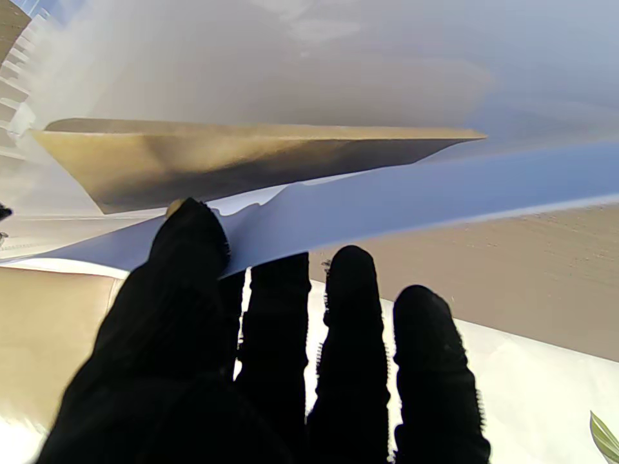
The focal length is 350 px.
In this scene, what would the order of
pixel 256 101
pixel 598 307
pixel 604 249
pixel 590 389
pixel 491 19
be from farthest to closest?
pixel 590 389, pixel 598 307, pixel 604 249, pixel 256 101, pixel 491 19

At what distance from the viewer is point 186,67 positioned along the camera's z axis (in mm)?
234

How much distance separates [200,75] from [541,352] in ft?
1.742

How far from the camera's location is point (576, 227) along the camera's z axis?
0.297 metres

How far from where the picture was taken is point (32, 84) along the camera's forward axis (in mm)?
268

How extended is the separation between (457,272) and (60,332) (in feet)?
1.678

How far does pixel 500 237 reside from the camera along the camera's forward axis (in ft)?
1.076

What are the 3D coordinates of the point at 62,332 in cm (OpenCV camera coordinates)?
(-34.3, 13.9, 44.6)

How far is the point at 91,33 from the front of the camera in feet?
0.728

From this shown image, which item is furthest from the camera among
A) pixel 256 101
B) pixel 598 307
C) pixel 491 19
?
pixel 598 307

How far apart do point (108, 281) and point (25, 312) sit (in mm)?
121

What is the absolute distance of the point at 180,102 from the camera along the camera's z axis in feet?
0.848

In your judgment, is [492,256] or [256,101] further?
[492,256]

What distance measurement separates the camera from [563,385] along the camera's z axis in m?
0.476

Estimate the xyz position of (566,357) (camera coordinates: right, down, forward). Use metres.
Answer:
(0.332, 0.165, 0.498)

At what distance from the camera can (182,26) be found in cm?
21.0

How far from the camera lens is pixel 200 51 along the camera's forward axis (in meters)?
0.223

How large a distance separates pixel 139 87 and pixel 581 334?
0.547 m

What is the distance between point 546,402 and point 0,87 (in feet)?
2.203

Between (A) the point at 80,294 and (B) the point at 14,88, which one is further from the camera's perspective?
(A) the point at 80,294

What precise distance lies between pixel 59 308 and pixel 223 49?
45.5 centimetres

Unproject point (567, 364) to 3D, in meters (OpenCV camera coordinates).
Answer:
(0.330, 0.172, 0.493)
